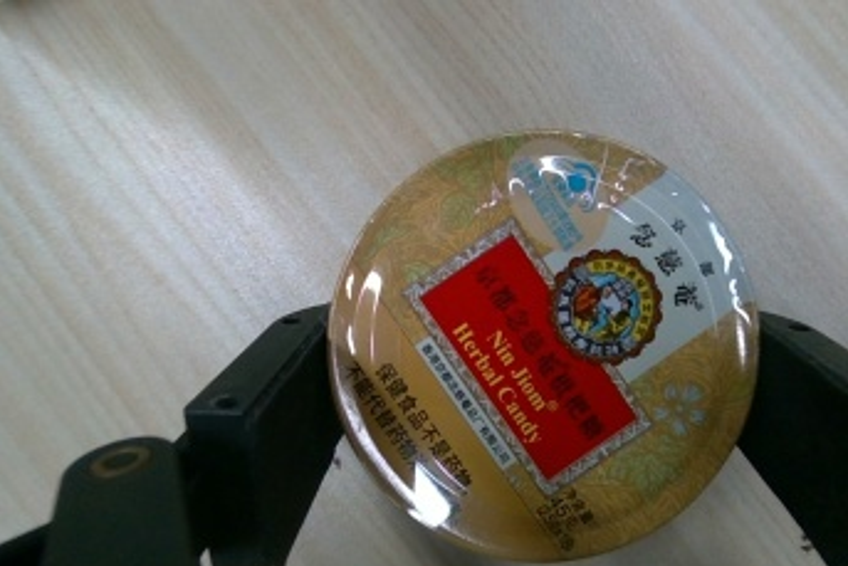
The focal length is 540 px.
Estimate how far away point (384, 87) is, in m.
0.111
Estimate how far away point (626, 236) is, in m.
0.081
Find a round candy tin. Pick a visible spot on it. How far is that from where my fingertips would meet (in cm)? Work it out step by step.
Where the fingertips would meet: pixel (523, 327), depth ≈ 11.2 cm
Round candy tin: pixel (545, 315), depth ≈ 8.2 cm
Forward = object depth − fingertip depth = 8.2 − 11.2 = -3.0 cm
Right of the fingertips ≈ 0.1 cm
Down from the fingertips ≈ -0.4 cm
Straight-line distance = √(forward² + right² + down²) = √((-3.0)² + 0.1² + (-0.4)²) = 3.0 cm
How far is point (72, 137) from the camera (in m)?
0.111
